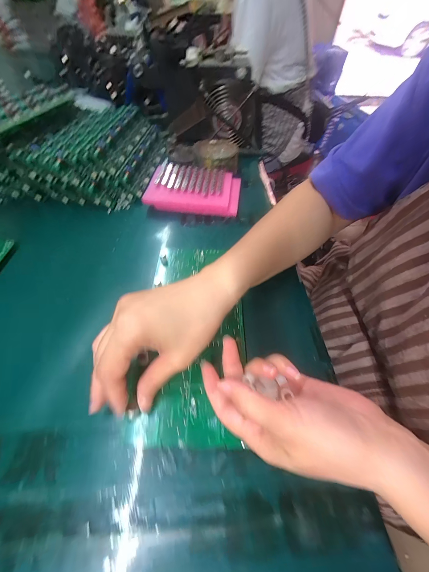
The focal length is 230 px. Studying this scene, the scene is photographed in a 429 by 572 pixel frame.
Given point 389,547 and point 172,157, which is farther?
point 172,157

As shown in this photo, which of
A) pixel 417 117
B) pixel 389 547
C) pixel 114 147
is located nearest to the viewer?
pixel 389 547

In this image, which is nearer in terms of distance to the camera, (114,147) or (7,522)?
(7,522)

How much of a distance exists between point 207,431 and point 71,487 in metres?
0.109

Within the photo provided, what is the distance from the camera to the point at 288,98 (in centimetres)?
82.0

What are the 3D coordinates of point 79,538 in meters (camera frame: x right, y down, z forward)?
(-0.092, 0.173, 0.157)

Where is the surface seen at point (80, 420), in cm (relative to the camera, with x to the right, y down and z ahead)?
(-11.6, 11.6, 19.7)

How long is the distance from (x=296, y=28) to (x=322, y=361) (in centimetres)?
106.6

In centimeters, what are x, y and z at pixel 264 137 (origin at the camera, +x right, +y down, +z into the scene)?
(19.5, -57.4, 88.2)

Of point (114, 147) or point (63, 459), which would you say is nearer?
point (63, 459)

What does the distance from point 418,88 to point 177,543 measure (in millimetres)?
385

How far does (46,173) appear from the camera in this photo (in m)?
0.349

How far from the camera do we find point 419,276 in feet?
0.641

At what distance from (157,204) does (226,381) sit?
0.315 meters

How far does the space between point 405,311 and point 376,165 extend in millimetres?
145

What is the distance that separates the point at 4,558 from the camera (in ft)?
0.489

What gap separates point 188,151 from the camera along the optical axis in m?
0.500

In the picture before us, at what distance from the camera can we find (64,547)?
153 millimetres

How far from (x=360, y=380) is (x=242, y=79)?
59.3cm

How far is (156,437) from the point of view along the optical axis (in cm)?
18.6

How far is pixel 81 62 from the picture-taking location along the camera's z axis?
0.676 meters

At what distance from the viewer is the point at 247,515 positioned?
165 millimetres

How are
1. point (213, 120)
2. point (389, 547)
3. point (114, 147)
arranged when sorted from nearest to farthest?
1. point (389, 547)
2. point (114, 147)
3. point (213, 120)
